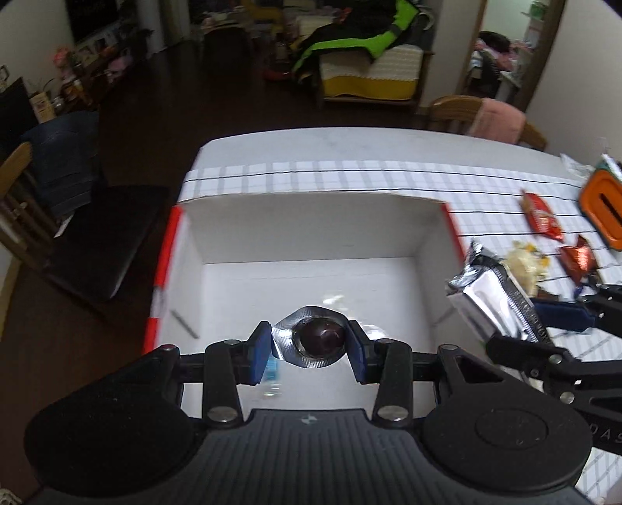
**Can you see a dark round sweet?**
yes

**i need the depth for the white cardboard box at (x=311, y=229)**
0.312 metres

**Distance between the surface at (x=383, y=159) and the surface at (x=268, y=162) please**
0.199 metres

